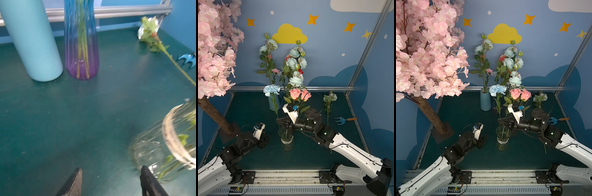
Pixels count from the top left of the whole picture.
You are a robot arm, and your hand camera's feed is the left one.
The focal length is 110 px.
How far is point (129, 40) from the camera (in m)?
0.513
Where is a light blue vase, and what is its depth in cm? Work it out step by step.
Pixel: (31, 43)
Opposite edges: (14, 44), (51, 27)
Span in the image = √((51 − 14)² + (44 − 27)²) = 41 px
True span ≈ 8.6 cm
Distance from the camera = focal length × true span ÷ span in the image = 110 × 8.6 ÷ 41 = 23.1 cm
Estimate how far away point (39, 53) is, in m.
0.254
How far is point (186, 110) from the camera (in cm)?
13.3
